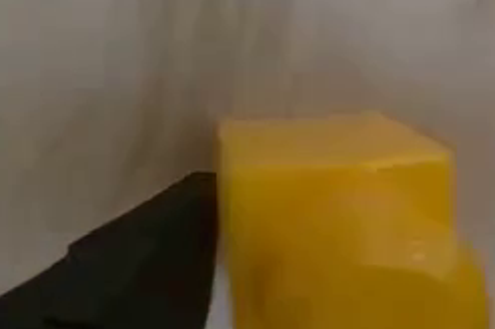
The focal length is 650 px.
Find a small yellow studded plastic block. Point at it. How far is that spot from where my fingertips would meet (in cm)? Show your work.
Where the fingertips would meet: at (362, 193), depth ≈ 10.9 cm
Small yellow studded plastic block: at (357, 279), depth ≈ 7.9 cm
Forward = object depth − fingertip depth = 7.9 − 10.9 = -3.0 cm
Right of the fingertips ≈ -0.3 cm
Down from the fingertips ≈ 0.6 cm
Distance = √(forward² + right² + down²) = √((-3.0)² + (-0.3)² + 0.6²) = 3.1 cm
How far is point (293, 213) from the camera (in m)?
0.089
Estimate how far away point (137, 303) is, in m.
0.066
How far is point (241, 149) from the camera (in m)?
0.099
